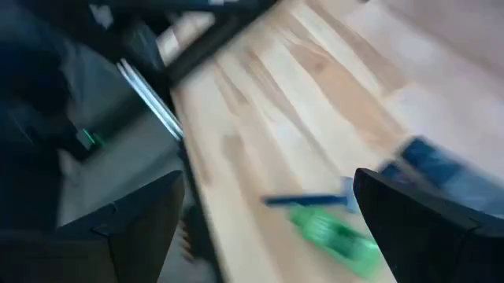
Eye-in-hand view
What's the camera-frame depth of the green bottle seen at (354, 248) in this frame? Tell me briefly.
24.0 cm or so.
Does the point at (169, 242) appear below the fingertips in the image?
Yes.
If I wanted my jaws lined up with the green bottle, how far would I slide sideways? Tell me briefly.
It comes to 8.7 cm right.
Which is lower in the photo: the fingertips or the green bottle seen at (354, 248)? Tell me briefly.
In the photo, the green bottle seen at (354, 248) appears lower than the fingertips.
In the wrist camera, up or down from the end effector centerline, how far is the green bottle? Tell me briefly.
It's 12.4 cm down.
